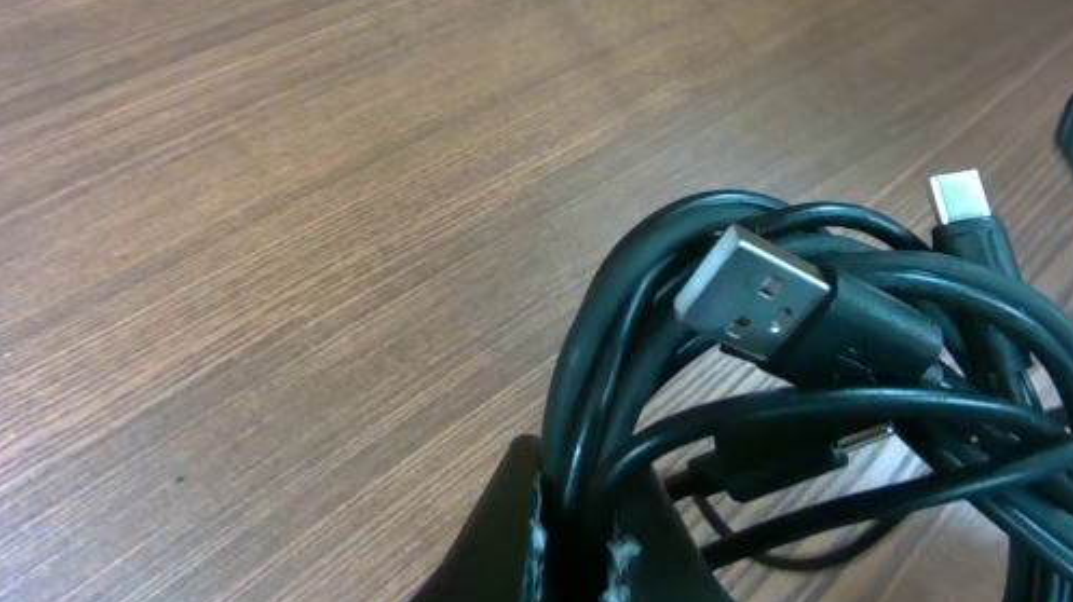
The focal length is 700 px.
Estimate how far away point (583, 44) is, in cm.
43.5
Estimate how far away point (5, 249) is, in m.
0.30
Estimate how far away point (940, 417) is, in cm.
8.8
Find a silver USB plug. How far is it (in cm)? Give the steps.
Pixel: (756, 290)
Edges: (720, 340), (784, 251)
Apparent size = √((784 - 720)² + (340 - 251)²) = 110 px
Actual size ≈ 1.4 cm
Depth = focal length × actual size / apparent size = 700 × 1.4 / 110 = 8.9 cm
